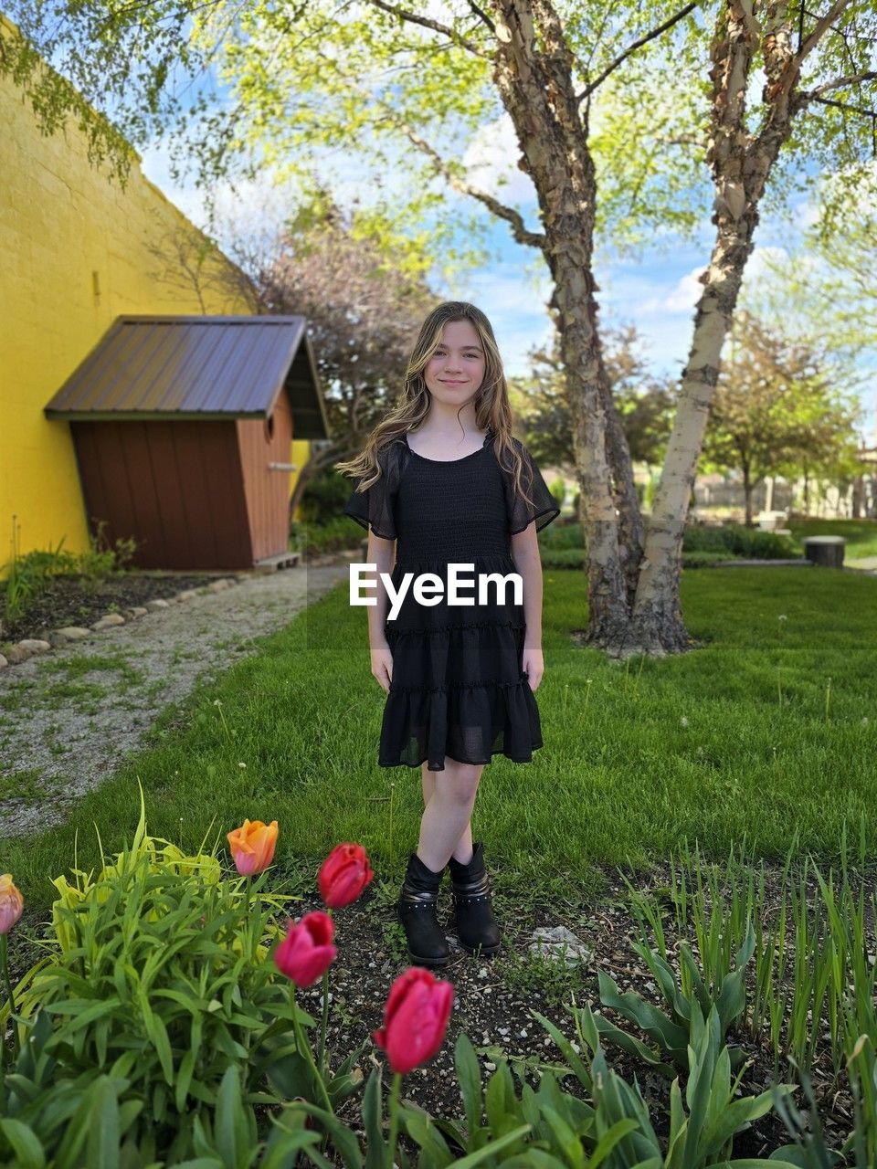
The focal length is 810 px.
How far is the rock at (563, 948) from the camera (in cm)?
208.4
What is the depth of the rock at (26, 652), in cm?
527.0
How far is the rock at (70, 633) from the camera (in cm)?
573.8
